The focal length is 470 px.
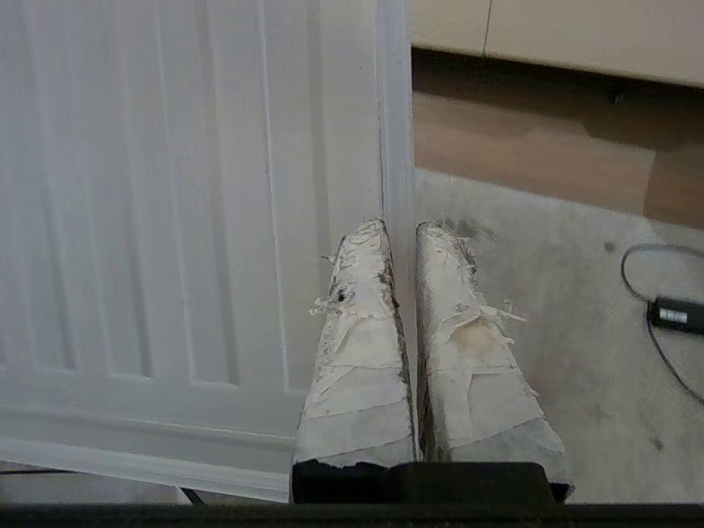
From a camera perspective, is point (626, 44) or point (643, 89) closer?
point (626, 44)

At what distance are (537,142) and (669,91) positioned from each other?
0.439 metres

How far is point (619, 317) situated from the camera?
2.641ft

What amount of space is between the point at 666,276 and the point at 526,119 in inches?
20.89

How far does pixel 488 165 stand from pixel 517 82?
14.66 inches

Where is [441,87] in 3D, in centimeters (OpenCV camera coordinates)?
(24.6, -48.6, 129.6)

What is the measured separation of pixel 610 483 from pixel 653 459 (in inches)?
3.07

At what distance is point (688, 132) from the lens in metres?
1.119

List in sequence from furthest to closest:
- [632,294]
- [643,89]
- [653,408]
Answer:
[643,89], [632,294], [653,408]

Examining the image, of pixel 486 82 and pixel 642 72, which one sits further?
pixel 486 82

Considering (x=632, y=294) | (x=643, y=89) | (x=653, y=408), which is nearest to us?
(x=653, y=408)

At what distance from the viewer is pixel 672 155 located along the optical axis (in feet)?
3.510

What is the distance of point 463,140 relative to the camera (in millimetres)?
1148

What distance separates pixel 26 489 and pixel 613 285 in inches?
35.35

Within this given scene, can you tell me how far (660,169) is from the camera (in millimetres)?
1039

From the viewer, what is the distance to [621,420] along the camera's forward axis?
27.31 inches

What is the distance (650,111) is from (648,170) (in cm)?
24.6

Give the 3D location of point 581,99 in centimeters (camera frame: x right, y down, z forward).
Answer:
(60.4, -43.4, 122.7)

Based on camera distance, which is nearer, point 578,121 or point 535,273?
point 535,273

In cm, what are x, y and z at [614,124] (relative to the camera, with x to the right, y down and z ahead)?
(65.0, -34.6, 115.2)

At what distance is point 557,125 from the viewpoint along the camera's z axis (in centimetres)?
116.1

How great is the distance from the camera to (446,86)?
4.263 feet

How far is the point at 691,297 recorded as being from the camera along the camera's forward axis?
0.823 m
